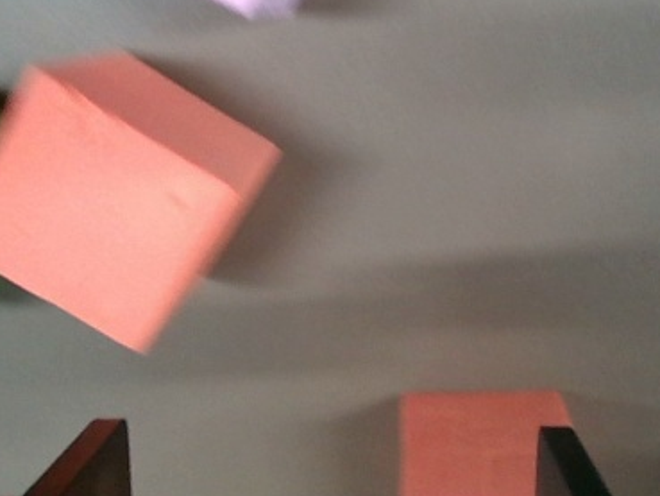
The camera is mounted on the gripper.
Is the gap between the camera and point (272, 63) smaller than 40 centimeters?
yes
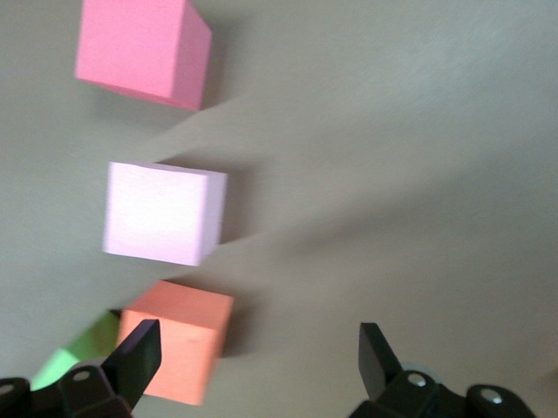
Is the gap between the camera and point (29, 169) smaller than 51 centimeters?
yes
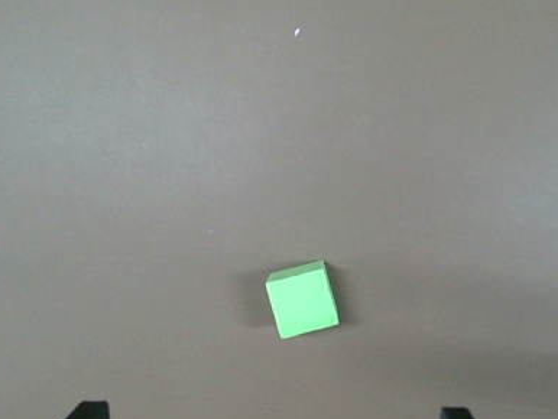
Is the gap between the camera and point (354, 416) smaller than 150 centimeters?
yes
